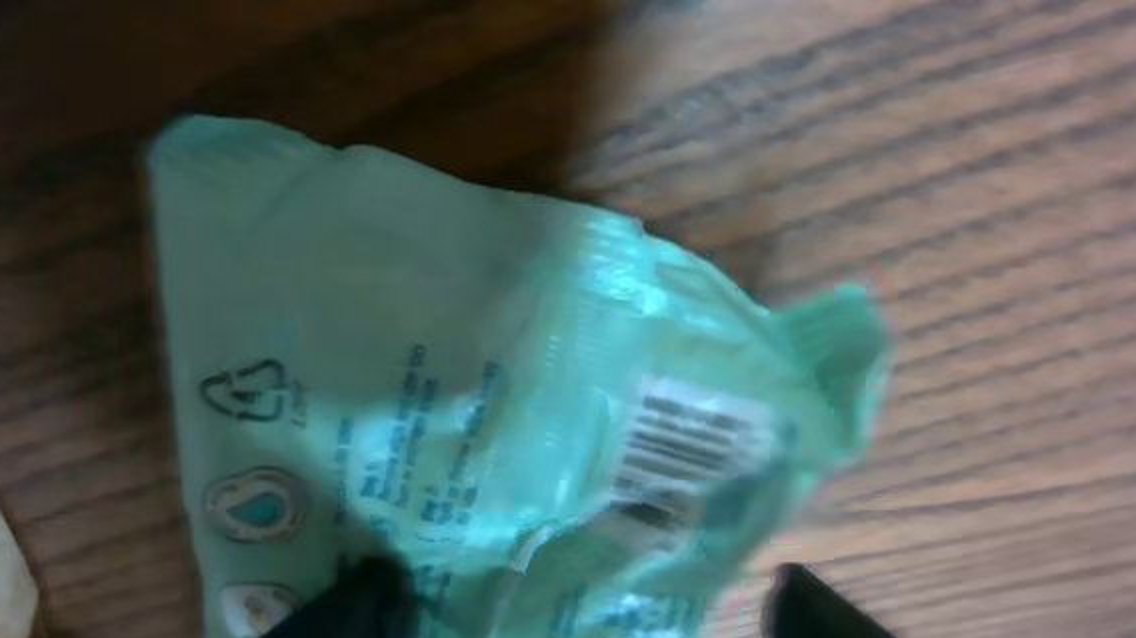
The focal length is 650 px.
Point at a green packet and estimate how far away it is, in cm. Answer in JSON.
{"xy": [495, 397], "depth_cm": 7.6}
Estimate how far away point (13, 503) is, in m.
0.094
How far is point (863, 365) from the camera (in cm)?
8.5
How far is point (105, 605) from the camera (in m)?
0.109
